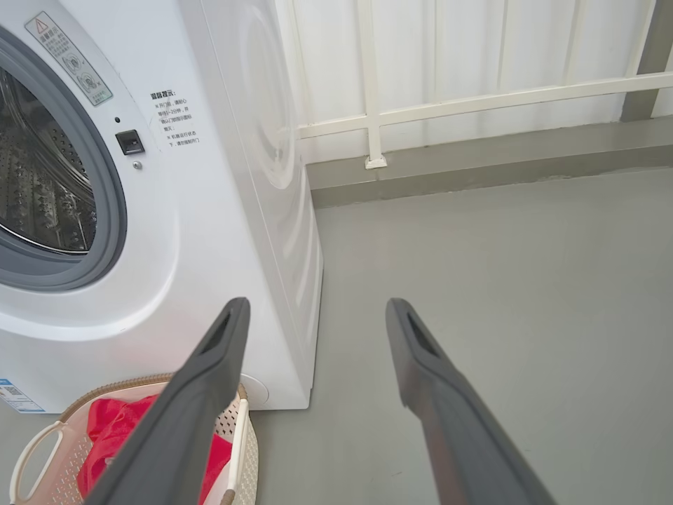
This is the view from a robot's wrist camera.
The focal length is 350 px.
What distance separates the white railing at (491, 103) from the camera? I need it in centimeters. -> roughly 109.9 cm
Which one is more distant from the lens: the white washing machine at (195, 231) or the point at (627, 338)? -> the point at (627, 338)
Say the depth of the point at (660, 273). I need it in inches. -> roughly 28.1 in
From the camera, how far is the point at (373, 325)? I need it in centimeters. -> roughly 71.4 cm
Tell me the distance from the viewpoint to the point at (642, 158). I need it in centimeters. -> roughly 102.2 cm
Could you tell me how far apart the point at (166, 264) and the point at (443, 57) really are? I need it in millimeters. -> roughly 1045 mm
